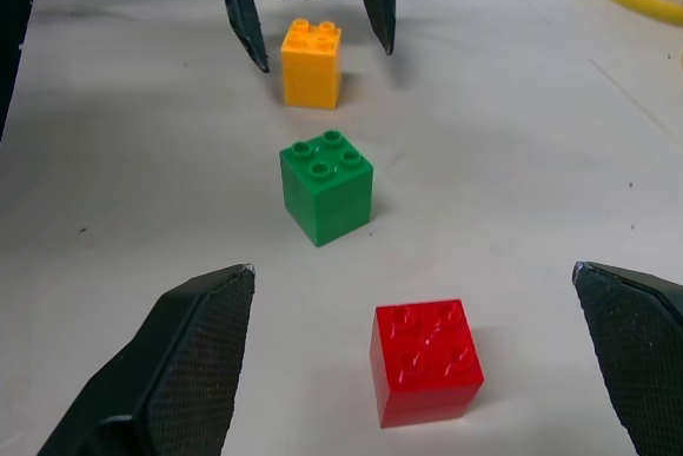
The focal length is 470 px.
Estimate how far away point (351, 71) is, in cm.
29.8
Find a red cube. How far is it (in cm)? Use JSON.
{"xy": [426, 359], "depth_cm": 13.7}
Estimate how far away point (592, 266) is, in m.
0.097
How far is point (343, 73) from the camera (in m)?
0.295
